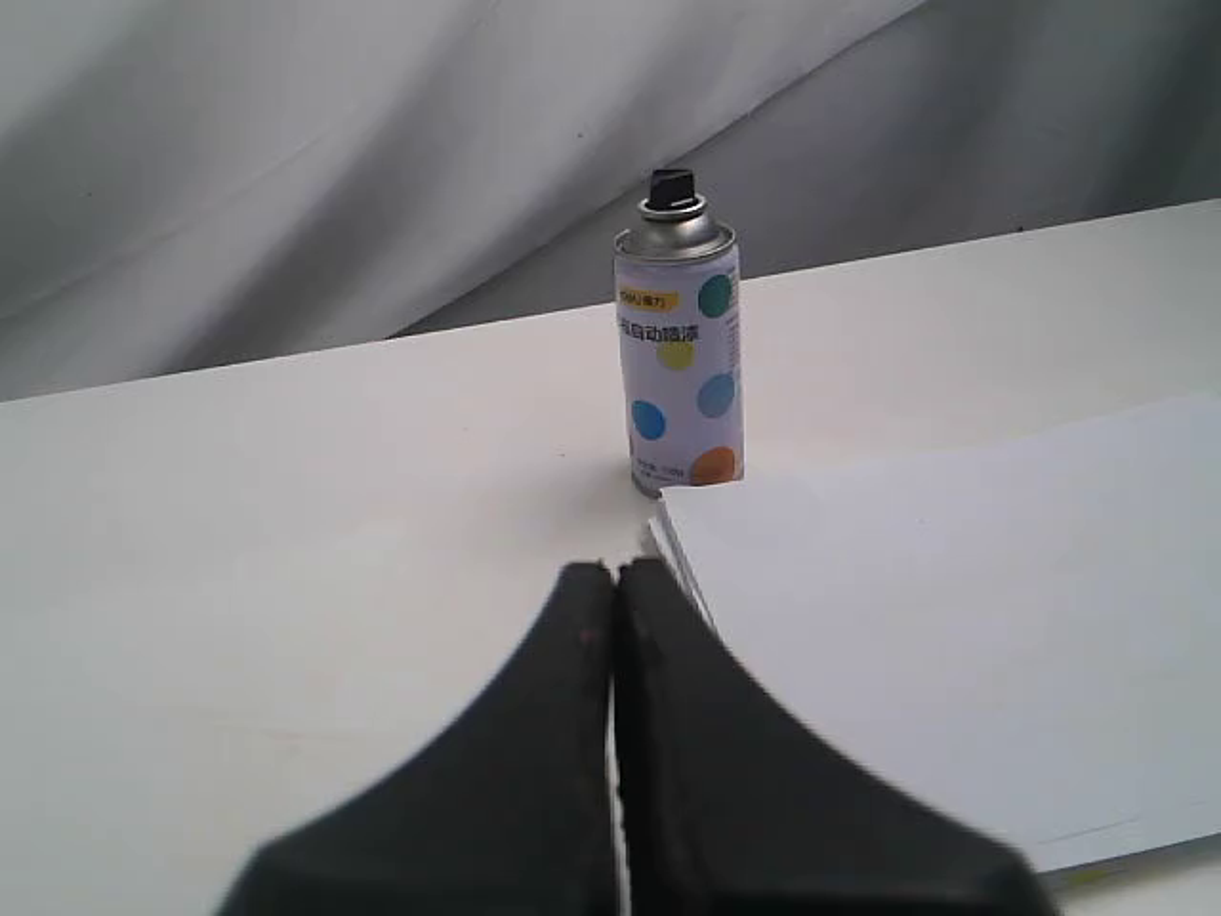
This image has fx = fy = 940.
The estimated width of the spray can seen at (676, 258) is six centimetres.
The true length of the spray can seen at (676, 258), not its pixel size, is fifteen centimetres.
